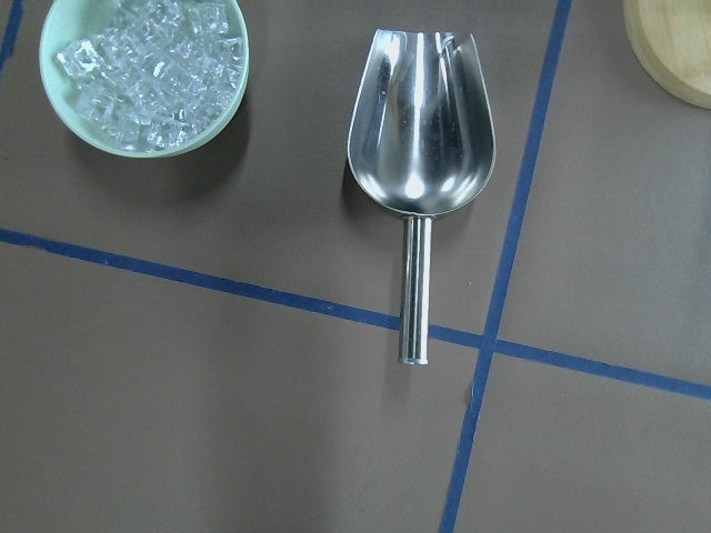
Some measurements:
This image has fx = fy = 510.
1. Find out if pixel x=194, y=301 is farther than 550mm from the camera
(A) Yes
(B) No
B
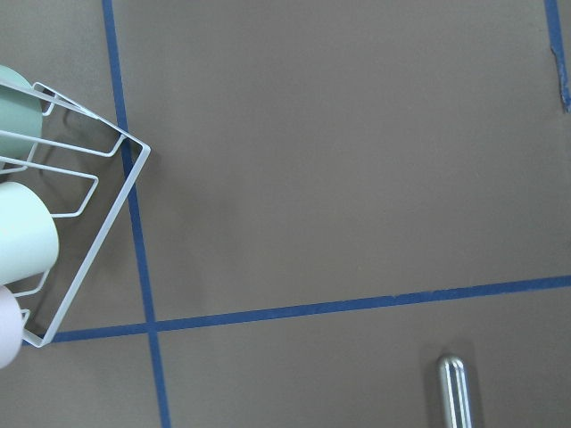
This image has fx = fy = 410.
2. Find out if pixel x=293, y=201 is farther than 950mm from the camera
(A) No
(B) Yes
A
